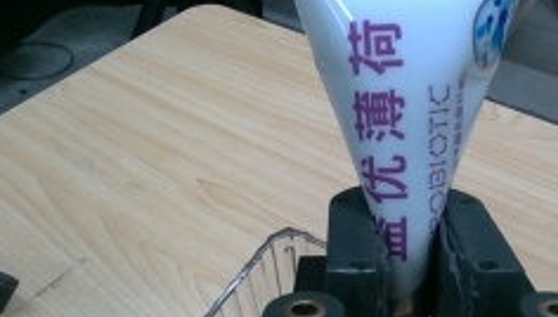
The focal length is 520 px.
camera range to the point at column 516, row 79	53.9 inches
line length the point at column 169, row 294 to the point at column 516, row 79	52.8 inches
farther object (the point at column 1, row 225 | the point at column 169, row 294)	the point at column 1, row 225
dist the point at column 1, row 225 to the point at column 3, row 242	0.5 inches
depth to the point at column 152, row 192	12.9 inches
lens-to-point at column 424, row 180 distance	3.1 inches
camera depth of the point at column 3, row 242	12.1 inches
